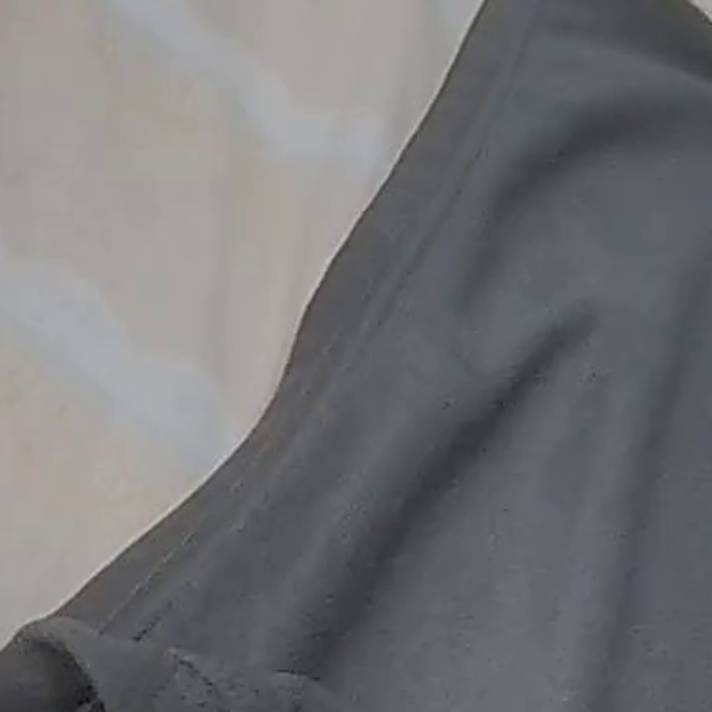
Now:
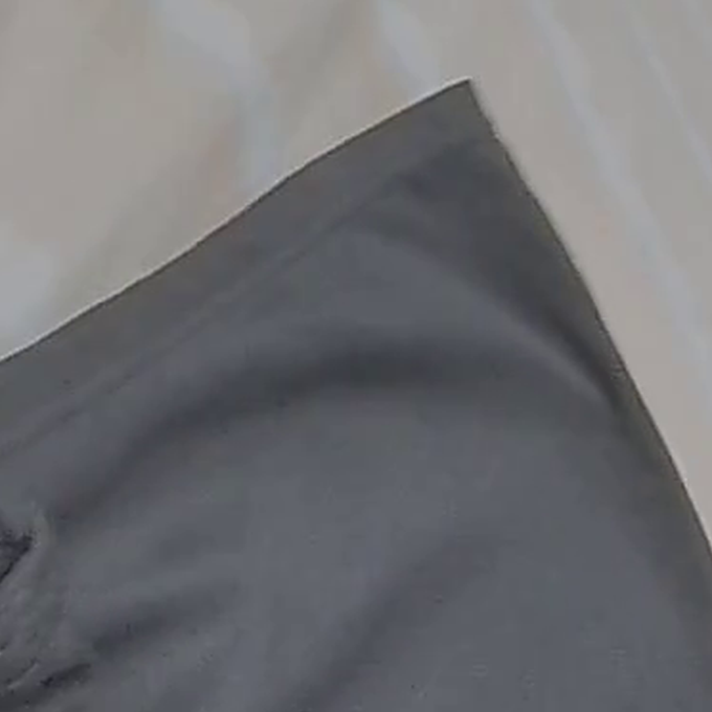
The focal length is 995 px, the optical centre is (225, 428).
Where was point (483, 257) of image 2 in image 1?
[634, 27]
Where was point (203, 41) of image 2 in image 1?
out of view
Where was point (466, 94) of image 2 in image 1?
out of view
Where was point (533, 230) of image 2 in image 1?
out of view
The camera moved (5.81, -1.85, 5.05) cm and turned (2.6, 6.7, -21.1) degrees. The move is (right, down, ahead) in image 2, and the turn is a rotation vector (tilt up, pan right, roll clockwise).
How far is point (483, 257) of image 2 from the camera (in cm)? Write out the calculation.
In image 1: (634, 27)
Lens distortion: too large to triangulate
Depth by eye: about 23.7 cm
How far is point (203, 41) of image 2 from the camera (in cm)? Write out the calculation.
In image 1: out of view, so can't triangulate
Depth by eye: about 20.6 cm
